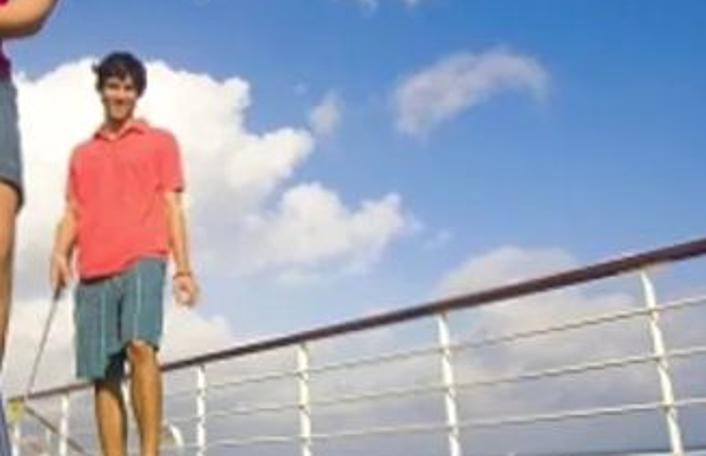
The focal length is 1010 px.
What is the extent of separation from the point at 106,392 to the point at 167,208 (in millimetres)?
792

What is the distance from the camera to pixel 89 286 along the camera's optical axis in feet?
13.8

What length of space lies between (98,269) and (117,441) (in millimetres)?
700

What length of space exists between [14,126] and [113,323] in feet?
7.32

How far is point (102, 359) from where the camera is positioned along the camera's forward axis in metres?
4.08

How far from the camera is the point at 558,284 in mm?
4586

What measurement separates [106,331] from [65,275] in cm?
53

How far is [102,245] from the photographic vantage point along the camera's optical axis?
4.16 m

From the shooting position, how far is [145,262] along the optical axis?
13.3 ft

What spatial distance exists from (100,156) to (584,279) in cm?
217

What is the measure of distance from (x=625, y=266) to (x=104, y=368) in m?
2.13

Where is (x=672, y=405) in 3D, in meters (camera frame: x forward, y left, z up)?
(3.85, -1.18, -0.65)

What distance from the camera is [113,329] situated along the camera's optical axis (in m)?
4.06

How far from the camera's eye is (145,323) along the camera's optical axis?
399 centimetres

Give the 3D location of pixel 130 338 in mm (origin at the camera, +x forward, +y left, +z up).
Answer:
(4001, 886, -435)

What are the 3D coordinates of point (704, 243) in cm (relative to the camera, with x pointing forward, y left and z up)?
(380, -130, -5)

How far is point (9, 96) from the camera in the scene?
6.39 feet

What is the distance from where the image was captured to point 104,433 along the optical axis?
405cm
